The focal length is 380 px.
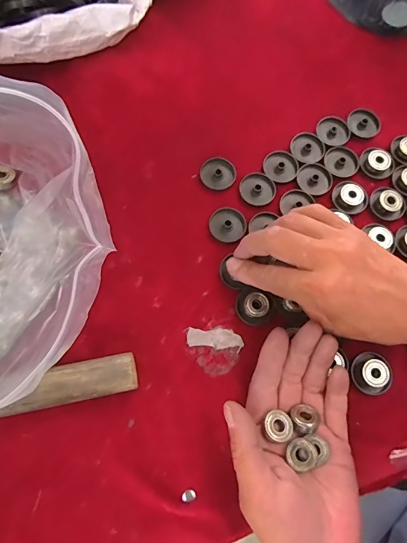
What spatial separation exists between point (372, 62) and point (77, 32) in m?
0.301

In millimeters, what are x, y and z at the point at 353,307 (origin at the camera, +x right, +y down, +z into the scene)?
(100, 24, 254)

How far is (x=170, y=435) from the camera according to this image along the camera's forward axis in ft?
0.980

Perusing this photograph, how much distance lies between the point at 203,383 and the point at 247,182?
0.613 feet

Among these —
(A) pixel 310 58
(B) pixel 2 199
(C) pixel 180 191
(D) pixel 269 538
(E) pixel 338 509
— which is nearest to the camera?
(D) pixel 269 538

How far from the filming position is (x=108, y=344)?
0.314 m

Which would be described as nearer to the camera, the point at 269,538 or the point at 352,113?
the point at 269,538

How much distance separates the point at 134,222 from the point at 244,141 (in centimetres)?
13.8

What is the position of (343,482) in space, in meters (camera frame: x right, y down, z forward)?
(0.098, 0.147, 0.265)

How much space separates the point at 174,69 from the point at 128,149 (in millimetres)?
106

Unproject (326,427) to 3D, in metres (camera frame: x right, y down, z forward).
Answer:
(0.091, 0.115, 0.281)

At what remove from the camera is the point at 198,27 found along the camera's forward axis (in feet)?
1.350

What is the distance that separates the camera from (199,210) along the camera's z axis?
35.5 centimetres

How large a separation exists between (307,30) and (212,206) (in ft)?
0.769

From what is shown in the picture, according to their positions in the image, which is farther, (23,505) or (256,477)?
(23,505)

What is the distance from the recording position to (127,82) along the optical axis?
0.394m

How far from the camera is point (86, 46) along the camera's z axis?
0.372m

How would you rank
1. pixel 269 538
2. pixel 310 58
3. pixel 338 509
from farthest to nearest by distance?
pixel 310 58 → pixel 338 509 → pixel 269 538

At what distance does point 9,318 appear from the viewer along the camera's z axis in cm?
25.2

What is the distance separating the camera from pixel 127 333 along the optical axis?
31.9 cm

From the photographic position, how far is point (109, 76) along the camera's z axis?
1.282 feet

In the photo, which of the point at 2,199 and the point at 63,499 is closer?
the point at 63,499
